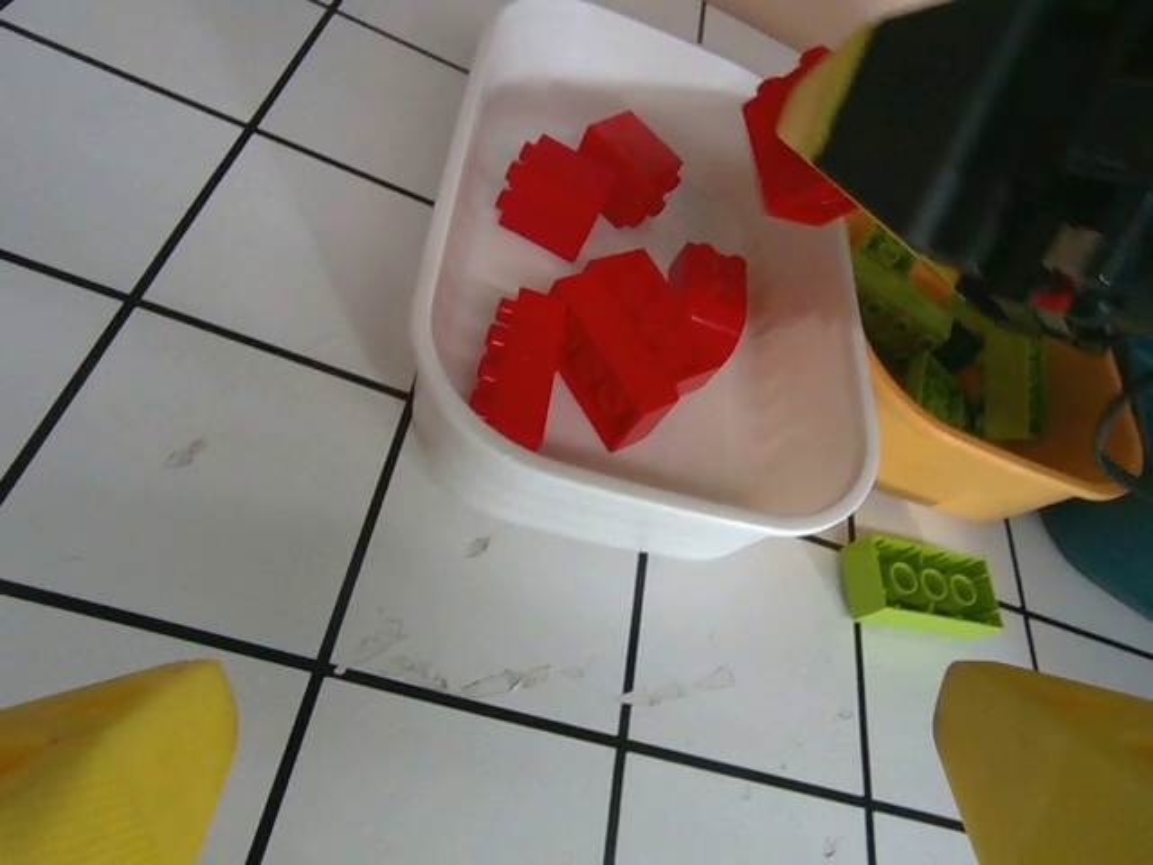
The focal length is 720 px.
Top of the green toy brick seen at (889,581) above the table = 2.3 centimetres
